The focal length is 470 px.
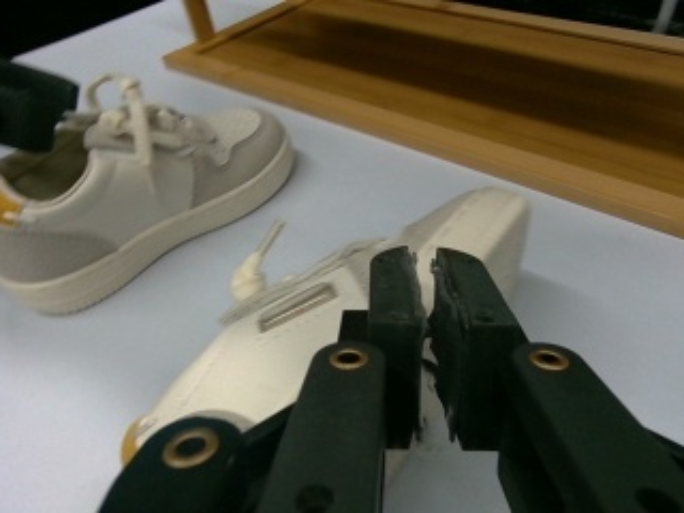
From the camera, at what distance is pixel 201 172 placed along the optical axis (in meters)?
0.24

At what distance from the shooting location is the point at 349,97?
34.1 centimetres

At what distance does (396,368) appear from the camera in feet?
0.25

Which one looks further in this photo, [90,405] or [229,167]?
[229,167]

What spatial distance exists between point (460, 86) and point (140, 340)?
269mm

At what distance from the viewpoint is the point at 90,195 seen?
8.21 inches

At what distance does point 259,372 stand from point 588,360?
5.61 inches

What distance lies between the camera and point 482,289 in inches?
3.26

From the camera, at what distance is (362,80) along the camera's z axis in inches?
14.12

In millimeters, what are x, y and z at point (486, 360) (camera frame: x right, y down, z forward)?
(23, 17, 73)

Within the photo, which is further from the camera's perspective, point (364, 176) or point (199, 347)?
point (364, 176)

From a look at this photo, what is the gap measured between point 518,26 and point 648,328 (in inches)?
12.49

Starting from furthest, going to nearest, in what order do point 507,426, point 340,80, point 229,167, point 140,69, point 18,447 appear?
point 140,69, point 340,80, point 229,167, point 18,447, point 507,426

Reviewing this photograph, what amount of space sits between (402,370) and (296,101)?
0.30m

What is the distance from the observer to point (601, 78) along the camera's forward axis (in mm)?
320

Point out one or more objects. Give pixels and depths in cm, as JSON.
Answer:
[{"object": "three-tier bamboo shelf", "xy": [529, 118], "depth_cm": 29.5}]

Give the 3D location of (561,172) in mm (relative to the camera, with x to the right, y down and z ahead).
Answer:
(122, -47, 247)

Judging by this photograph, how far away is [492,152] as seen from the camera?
0.27 metres
